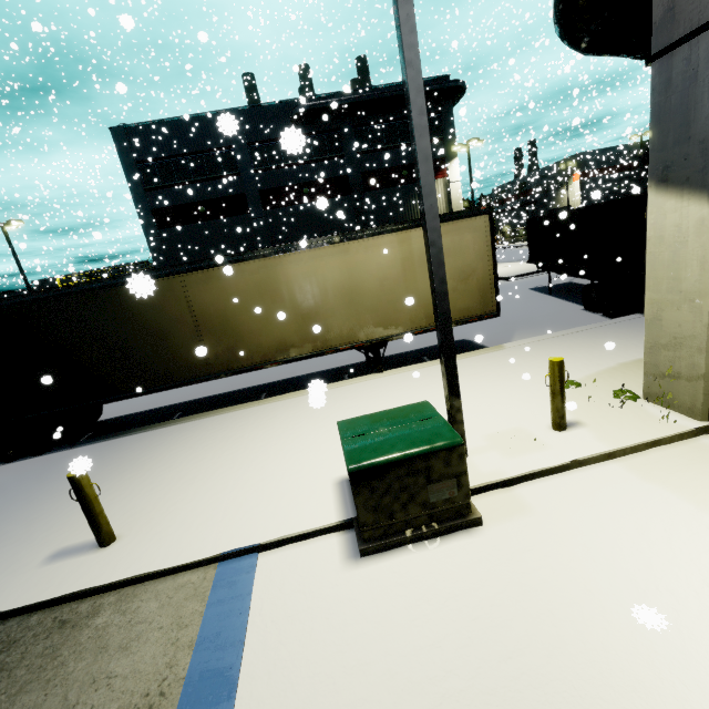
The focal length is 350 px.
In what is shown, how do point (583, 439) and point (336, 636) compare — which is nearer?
point (336, 636)

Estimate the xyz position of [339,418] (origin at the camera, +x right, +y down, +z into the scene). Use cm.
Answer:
(-32, 135, 751)

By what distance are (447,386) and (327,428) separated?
3.04 metres

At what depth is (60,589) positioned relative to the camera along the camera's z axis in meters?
4.32

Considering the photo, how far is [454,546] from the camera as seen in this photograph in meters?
4.00

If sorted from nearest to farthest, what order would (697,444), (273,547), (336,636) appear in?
(336,636), (273,547), (697,444)

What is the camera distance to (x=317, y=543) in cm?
444

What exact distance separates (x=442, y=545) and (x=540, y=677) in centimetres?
143

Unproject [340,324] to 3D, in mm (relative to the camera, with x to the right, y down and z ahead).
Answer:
(-352, -773, 9000)

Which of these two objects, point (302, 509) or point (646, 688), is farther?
point (302, 509)

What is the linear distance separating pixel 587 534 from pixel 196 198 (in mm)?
30238

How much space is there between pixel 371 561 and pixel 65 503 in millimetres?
5784

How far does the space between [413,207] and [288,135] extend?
29.9 meters

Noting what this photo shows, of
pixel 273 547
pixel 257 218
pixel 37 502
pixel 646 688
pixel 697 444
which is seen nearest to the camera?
pixel 646 688

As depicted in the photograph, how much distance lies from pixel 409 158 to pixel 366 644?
31.0 meters

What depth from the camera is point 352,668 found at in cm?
302

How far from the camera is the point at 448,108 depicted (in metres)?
27.4

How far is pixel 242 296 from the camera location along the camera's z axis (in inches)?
335

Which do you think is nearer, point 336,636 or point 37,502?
point 336,636

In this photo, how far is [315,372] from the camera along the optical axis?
1194cm

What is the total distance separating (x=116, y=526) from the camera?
533cm

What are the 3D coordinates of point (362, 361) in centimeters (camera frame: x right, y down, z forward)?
(28, 25, 1212)

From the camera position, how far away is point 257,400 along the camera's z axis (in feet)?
34.1
